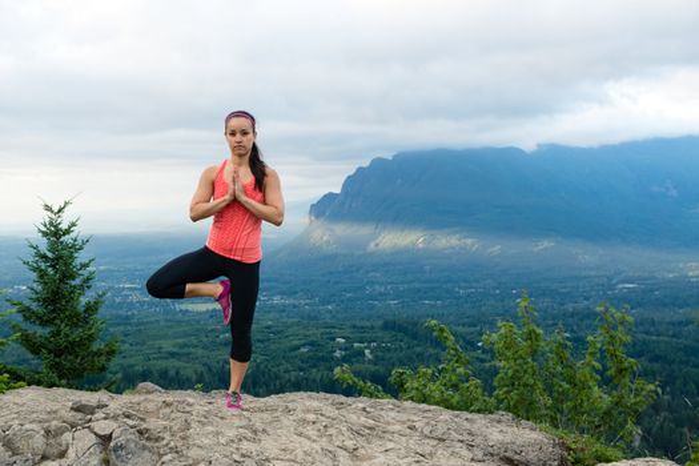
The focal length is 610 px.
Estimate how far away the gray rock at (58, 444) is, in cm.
636.3
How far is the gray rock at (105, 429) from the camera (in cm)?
650.8
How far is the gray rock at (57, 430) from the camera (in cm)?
654.3
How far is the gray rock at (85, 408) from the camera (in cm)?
701.2
